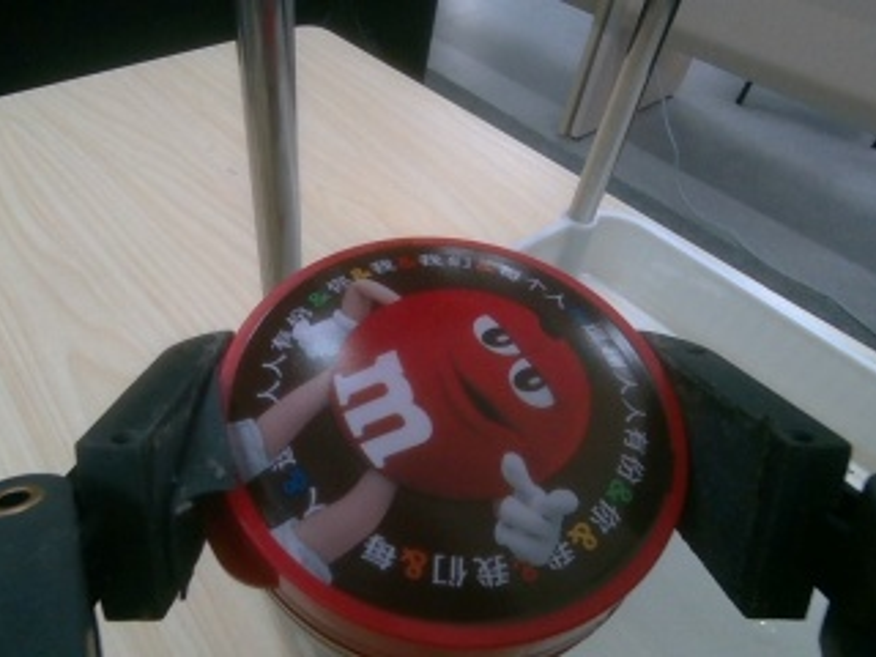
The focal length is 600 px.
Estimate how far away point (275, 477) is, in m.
0.074
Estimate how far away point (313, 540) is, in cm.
6.9
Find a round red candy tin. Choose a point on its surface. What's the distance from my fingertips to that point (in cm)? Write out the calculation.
Where the fingertips would meet: at (423, 362), depth ~ 11.2 cm
Round red candy tin: at (453, 513), depth ~ 7.2 cm
Ahead = object depth - fingertip depth = 7.2 - 11.2 = -4.0 cm
Right of the fingertips ~ 0.0 cm
Down from the fingertips ~ 1.6 cm
Distance = sqrt(ahead**2 + right**2 + down**2) = sqrt((-4.0)**2 + 0.0**2 + 1.6**2) = 4.3 cm
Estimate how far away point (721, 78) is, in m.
2.202
